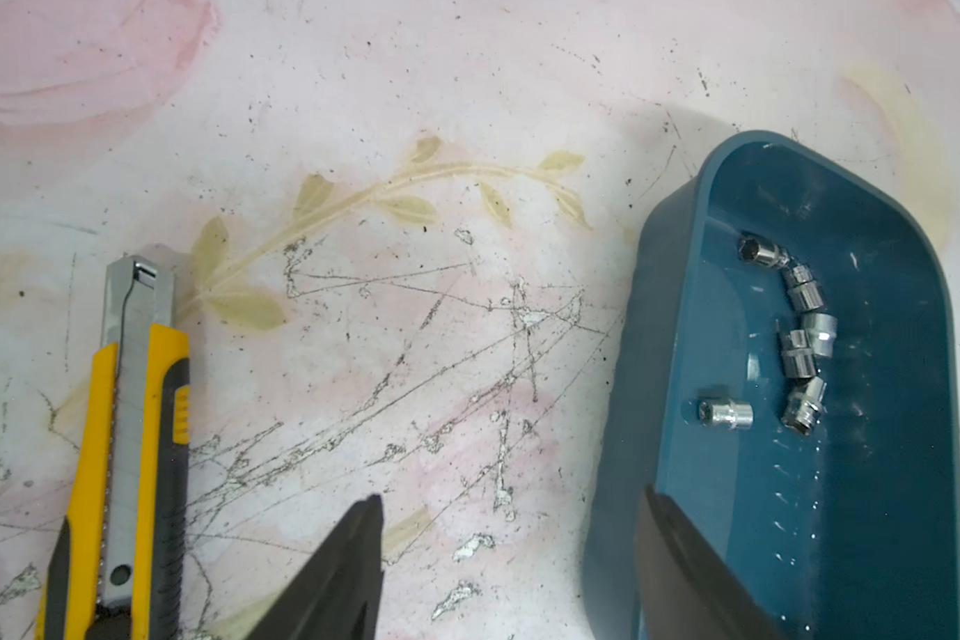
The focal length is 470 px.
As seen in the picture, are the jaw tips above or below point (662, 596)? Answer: Above.
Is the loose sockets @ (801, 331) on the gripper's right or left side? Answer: Right.
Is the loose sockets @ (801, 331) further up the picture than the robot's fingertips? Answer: Yes.
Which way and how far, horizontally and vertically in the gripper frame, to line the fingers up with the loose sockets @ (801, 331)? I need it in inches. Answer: Right: 6.7 inches / down: 2.8 inches.
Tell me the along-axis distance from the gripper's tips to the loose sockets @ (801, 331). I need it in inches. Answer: 6.6 inches.
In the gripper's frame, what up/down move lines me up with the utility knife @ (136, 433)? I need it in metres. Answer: Down: 0.032 metres.
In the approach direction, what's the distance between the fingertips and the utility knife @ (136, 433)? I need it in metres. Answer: 0.055 metres.
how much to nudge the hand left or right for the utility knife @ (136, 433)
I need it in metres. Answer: Left: 0.127 metres.
